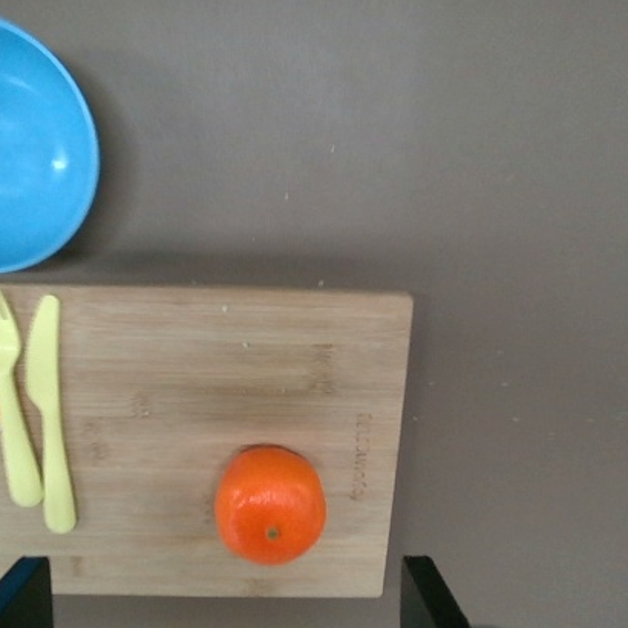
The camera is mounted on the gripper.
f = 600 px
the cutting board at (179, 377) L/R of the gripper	left
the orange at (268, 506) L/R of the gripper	right
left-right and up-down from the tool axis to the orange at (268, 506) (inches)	right: 0.5, down: 2.2
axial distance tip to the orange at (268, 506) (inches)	7.8
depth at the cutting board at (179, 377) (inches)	15.7
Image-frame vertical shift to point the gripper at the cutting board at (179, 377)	up
